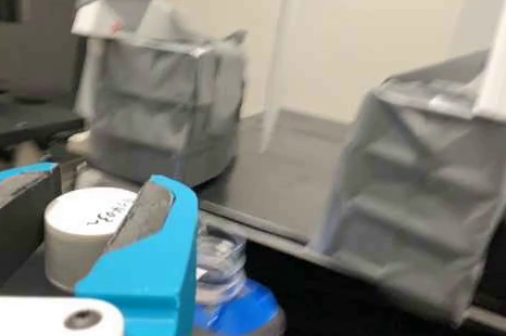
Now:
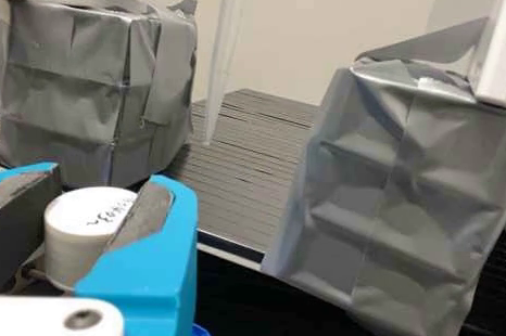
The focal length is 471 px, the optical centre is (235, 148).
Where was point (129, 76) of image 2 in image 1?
[197, 97]
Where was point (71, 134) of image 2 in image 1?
[150, 144]
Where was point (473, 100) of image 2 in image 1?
[470, 116]
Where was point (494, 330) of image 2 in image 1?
[501, 301]
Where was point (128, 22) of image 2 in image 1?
[197, 55]
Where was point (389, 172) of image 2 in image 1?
[409, 171]
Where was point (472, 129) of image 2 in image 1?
[473, 136]
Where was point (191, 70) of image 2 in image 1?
[241, 92]
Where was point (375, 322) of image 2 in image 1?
[400, 291]
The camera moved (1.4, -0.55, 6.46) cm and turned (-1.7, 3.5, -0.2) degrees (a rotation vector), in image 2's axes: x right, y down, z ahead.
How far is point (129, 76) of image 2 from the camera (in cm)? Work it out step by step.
In image 1: (197, 97)
Lens distortion: small
Without the rotation = (197, 97) rotated by (1.7, -3.5, 0.2) degrees = (168, 82)
Shift in x = 168 - 129 = 39 px
Pixels from centre = 168 - 235 = -67 px
Depth = (focal length × move right - pixels from centre × move ahead) / shift = (471 × 1.4 - (-67) × 6.46) / 39 = (659.4 - (-432.82)) / 39 = 1092.22 / 39 = 28.0 cm
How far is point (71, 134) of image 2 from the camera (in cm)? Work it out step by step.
In image 1: (150, 144)
Lens distortion: small
Without the rotation = (150, 144) rotated by (1.7, -3.5, 0.2) degrees = (120, 130)
Shift in x = 120 - 71 = 49 px
Pixels from centre = 120 - 235 = -115 px
Depth = (focal length × move right - pixels from centre × move ahead) / shift = (471 × 1.4 - (-115) × 6.46) / 49 = (659.4 - (-742.9)) / 49 = 1402.3 / 49 = 28.6 cm
